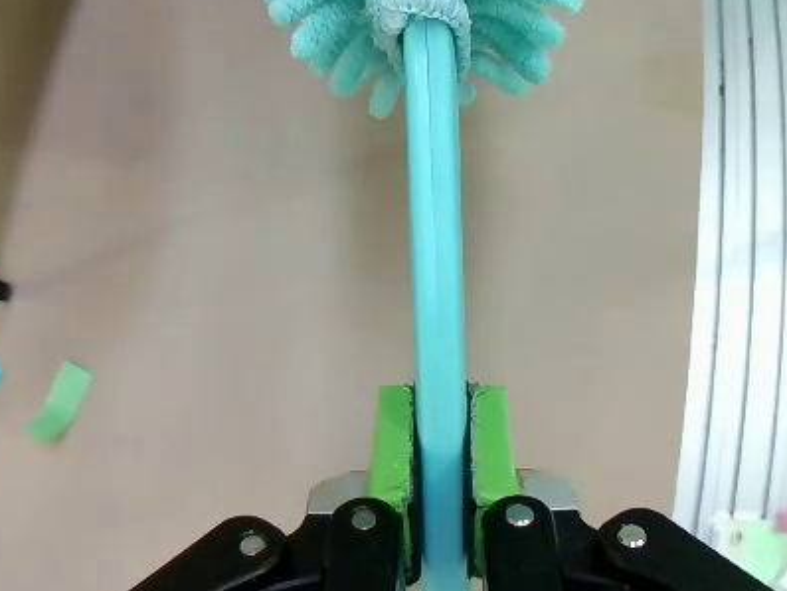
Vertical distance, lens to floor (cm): 38
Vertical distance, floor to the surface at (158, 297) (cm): 0
